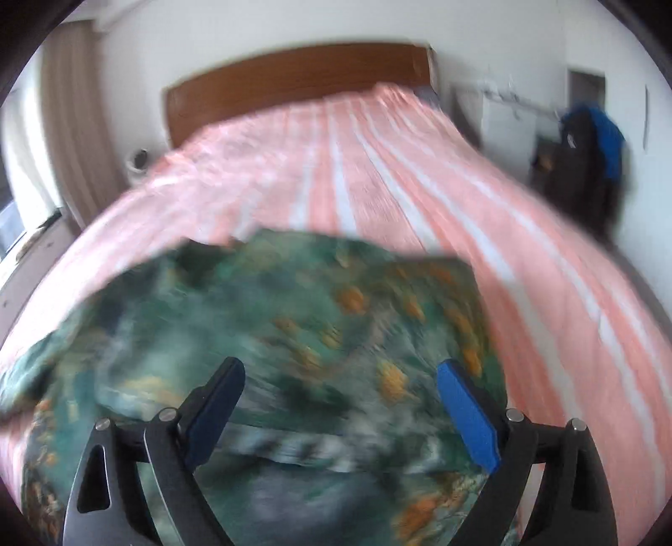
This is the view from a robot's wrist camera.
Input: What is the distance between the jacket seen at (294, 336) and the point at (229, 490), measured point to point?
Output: 12.4 cm
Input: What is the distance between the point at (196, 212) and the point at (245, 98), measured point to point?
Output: 135.7 cm
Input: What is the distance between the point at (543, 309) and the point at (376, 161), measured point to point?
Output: 61.7 cm
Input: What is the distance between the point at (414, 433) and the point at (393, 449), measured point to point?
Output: 1.5 cm
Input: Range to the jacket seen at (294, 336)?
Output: 18.7 cm
